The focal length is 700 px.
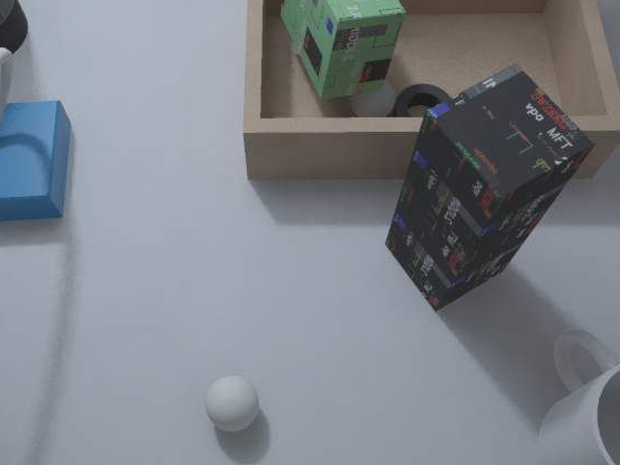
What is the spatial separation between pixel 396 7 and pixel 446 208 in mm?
181

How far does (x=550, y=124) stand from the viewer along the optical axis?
420 millimetres

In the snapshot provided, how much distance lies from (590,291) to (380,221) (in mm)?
176

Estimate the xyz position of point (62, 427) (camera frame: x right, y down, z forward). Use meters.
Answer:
(-0.189, 0.149, 0.520)

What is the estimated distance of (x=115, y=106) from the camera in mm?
649

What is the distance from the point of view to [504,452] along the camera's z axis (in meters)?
0.526

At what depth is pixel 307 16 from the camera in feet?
1.924

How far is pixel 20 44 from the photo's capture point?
0.677m

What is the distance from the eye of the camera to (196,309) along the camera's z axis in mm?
565

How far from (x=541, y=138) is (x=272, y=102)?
29.8 cm

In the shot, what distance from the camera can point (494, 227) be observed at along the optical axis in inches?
17.52

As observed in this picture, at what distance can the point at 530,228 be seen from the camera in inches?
20.04

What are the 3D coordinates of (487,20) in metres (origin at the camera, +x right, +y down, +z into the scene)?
(0.174, -0.209, 0.701)

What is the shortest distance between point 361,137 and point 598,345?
0.228 meters
